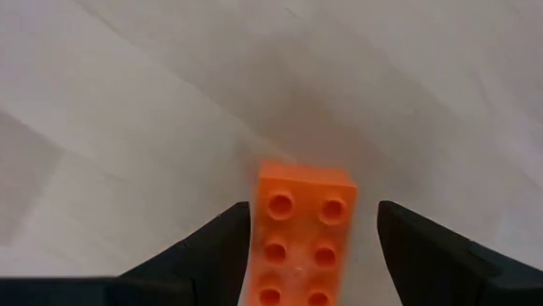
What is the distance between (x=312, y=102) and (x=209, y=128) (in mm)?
37

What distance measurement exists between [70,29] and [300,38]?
0.075 metres

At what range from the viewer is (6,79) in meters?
0.107

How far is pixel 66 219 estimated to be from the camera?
0.117 metres

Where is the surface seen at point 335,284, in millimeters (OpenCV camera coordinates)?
(20, 42, 97)

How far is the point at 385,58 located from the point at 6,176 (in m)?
0.140

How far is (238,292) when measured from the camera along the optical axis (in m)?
0.090

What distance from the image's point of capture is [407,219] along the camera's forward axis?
0.281 feet

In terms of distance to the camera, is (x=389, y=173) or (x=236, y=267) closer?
(x=236, y=267)

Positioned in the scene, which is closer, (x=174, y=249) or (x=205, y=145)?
(x=174, y=249)

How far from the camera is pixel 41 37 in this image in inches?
4.11

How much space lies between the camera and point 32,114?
4.31 inches

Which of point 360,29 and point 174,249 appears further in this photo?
point 360,29

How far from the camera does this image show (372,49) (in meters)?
0.103

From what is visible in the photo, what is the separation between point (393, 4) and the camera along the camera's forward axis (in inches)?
3.95

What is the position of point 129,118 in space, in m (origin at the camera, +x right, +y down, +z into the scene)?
(-0.049, -0.012, 0.109)

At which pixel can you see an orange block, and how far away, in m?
(301, 245), 0.094 m

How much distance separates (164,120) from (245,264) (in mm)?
55
